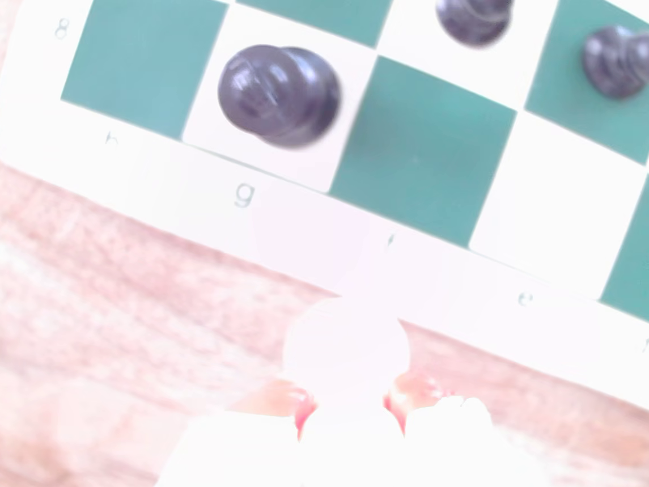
Checking: how far is point 362,121 from my camera right now?
15 centimetres

Checking: how far is point 71,468 from my camera right now?
18 centimetres

Checking: how far is point 465,384 from my camera right now?
17 centimetres

Checking: how far is point 530,380 from my camera right now?
17 centimetres

Checking: how far is point 299,177 from my camera right now?
16 centimetres

